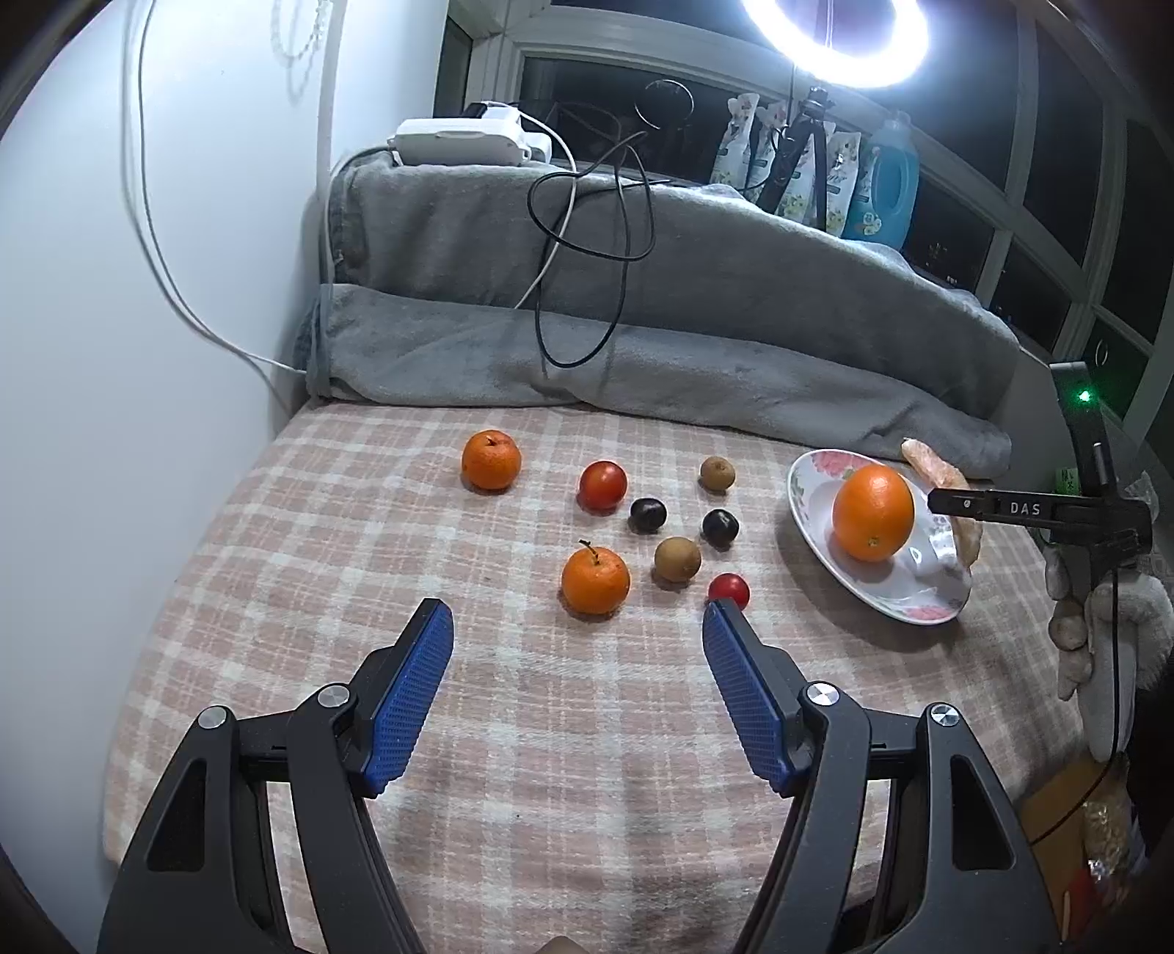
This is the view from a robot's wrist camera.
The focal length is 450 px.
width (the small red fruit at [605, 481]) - 3 cm
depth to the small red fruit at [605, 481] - 29 cm
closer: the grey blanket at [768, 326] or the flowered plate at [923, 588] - the flowered plate
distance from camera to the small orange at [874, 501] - 25 cm
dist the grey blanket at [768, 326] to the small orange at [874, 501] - 21 cm
